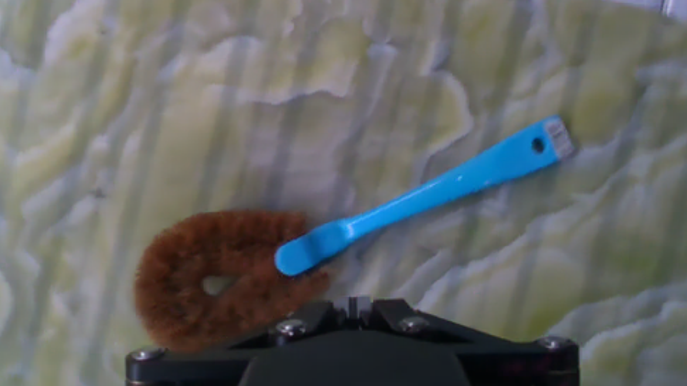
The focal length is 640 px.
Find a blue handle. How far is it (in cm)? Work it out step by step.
Pixel: (440, 191)
Edges: (276, 267), (568, 132)
Span in the image = sqrt((568 - 276)**2 + (267 - 132)**2) = 322 px
True span ~ 18.4 cm
Depth = focal length * true span / span in the image = 640 * 18.4 / 322 = 36.6 cm
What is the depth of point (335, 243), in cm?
37.0
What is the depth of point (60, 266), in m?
0.387
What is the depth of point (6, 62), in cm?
38.6
